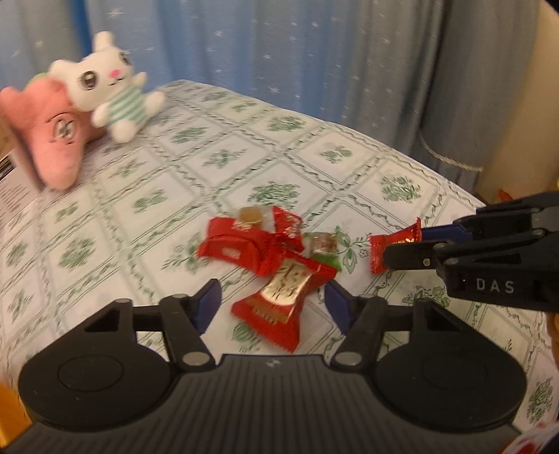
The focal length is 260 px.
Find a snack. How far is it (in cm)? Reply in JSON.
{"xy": [272, 311], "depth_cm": 16.0}
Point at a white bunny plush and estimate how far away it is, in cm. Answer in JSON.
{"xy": [101, 84], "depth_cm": 27.4}
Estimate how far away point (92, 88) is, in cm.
26.7
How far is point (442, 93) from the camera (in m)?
0.824
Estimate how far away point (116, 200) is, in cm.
26.3
